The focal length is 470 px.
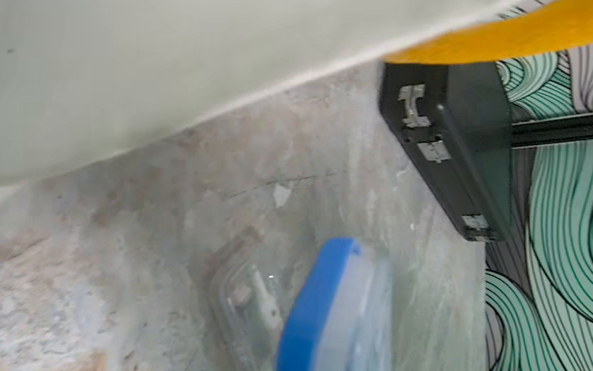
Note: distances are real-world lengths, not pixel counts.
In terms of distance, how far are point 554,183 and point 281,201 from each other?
67.3 cm

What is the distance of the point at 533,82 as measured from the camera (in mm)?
775

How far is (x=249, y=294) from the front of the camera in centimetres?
29.0

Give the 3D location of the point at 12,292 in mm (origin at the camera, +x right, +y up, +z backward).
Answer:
(-107, -37, -173)

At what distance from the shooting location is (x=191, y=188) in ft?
0.831

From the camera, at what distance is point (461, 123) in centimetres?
48.1

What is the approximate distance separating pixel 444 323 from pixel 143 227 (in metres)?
0.458

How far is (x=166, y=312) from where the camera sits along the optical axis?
0.771 feet

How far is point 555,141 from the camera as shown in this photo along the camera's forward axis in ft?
2.772

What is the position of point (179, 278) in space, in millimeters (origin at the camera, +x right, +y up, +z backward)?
(-61, -44, -244)

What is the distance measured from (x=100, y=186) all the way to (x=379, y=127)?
318 millimetres

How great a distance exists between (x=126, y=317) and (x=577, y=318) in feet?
2.456

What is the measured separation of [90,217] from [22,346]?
0.052 metres

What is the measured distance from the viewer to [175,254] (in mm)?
241

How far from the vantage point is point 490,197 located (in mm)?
572

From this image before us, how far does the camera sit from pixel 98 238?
204 millimetres

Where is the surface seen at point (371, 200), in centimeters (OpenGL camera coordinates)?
(6.6, -1.2, -44.5)

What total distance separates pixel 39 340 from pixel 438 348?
18.72 inches
